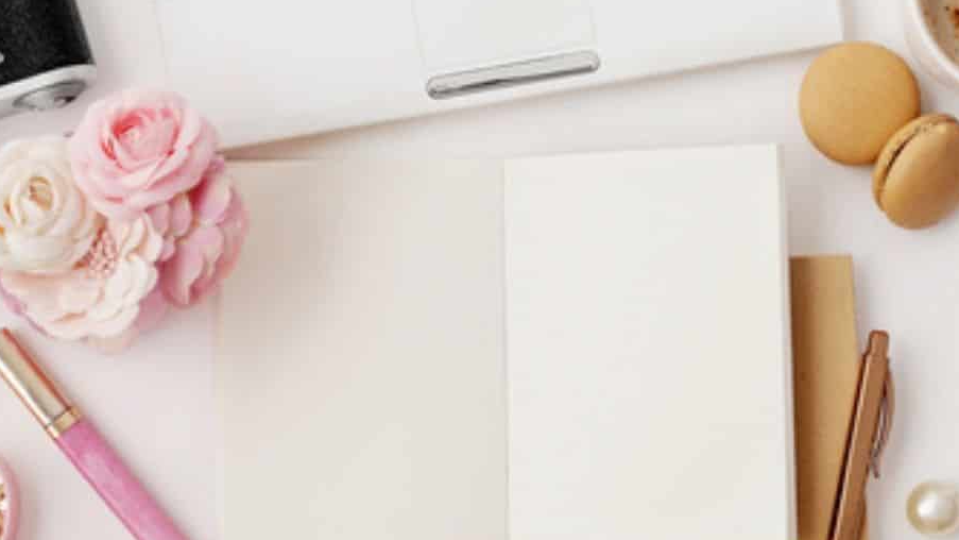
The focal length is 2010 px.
<question>From where this photo was taken, how far away is the notebook right page at 650,353 in m?</question>
<answer>The notebook right page at 650,353 sits about 0.721 m away.</answer>
<question>I want to know how far the open blank notebook at 511,355 is from the camera. Use m.</question>
<answer>0.727 m from the camera.</answer>
<question>How much distance lies between the pink lip gloss tube at 92,457 and the notebook left page at 364,361, point to point in m?</question>
<answer>I get 0.103 m.</answer>
